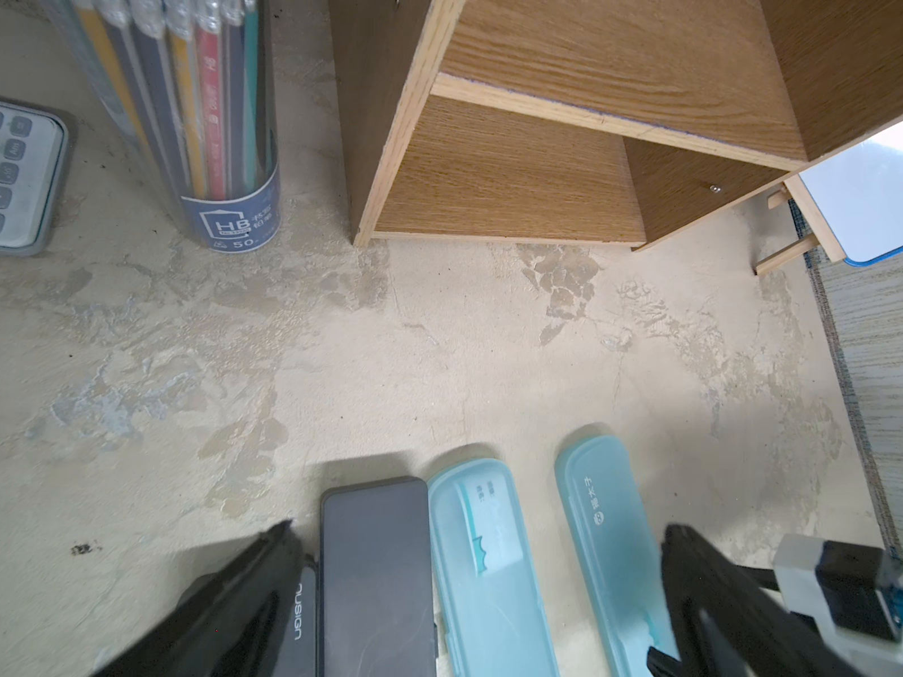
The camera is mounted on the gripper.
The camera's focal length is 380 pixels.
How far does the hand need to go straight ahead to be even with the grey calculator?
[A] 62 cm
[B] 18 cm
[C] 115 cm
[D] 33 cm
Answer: B
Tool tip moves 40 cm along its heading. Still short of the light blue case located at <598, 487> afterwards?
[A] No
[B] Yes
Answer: A
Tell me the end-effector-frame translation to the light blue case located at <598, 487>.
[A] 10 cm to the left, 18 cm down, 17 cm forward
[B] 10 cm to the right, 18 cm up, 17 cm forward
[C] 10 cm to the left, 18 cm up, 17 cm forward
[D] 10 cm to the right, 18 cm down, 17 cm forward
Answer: D
